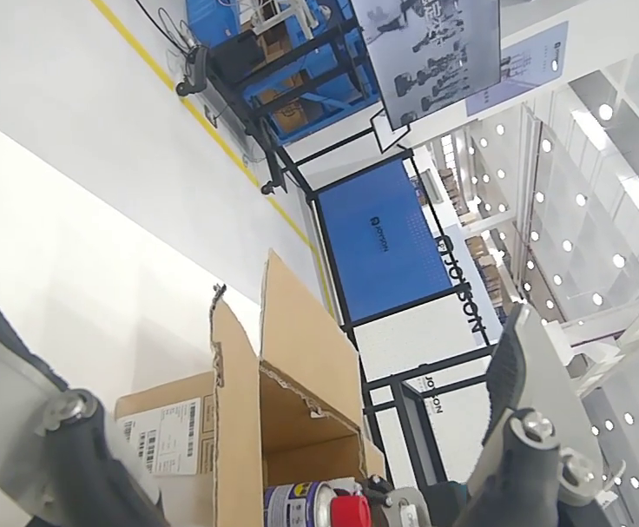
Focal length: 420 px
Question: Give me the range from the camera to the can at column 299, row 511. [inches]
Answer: 15.0 inches

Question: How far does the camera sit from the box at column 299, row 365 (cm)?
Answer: 42.0 centimetres

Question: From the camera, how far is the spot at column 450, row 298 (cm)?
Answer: 336.1 centimetres

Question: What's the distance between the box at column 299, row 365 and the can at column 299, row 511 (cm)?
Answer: 14.0 centimetres

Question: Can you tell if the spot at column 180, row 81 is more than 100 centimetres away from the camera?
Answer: yes

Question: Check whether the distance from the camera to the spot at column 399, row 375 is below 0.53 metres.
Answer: no

